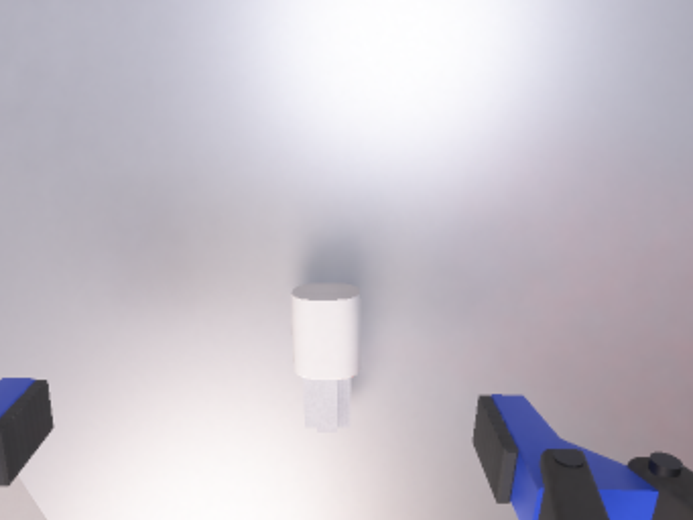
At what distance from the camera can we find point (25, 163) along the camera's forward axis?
0.482 feet

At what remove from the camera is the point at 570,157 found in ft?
0.48

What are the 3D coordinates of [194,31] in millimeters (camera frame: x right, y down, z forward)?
(-34, -50, 140)

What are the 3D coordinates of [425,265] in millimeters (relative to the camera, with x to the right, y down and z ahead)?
(19, 2, 154)

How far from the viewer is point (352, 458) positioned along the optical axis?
0.17 meters

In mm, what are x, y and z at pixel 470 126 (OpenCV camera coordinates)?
(28, -30, 146)

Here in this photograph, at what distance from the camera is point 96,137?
5.73 inches

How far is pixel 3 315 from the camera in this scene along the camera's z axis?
0.16m

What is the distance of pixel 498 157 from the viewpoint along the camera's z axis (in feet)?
0.48

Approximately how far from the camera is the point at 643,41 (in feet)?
0.47

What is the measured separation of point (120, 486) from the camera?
17.0 centimetres

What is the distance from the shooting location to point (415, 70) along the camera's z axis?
5.62 inches
